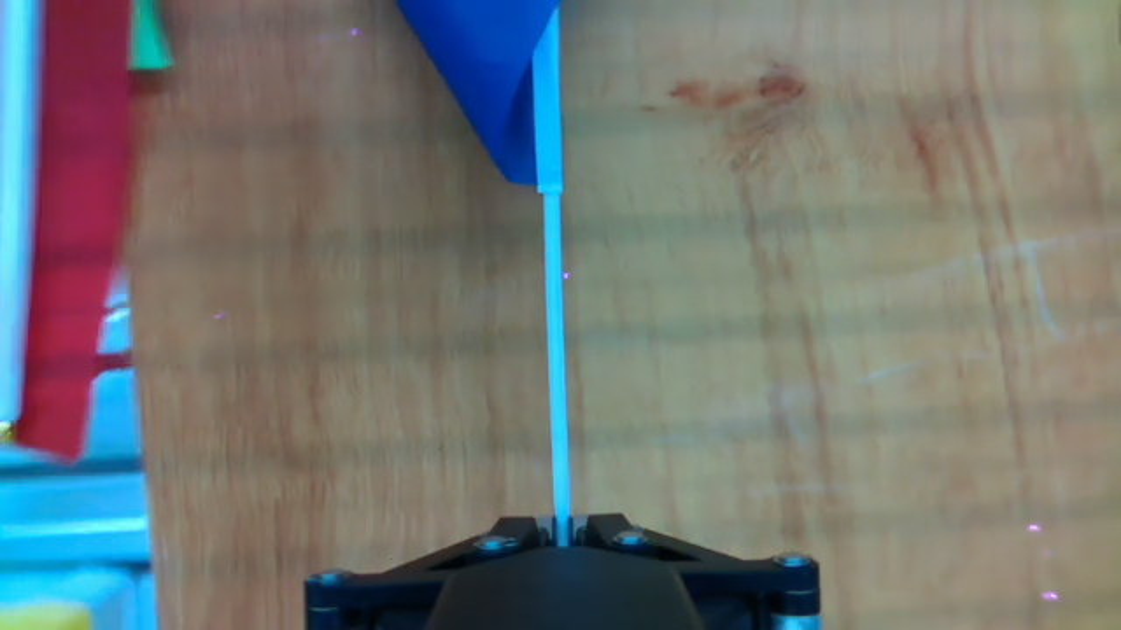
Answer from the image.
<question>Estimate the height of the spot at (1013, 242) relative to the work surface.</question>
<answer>0 mm</answer>
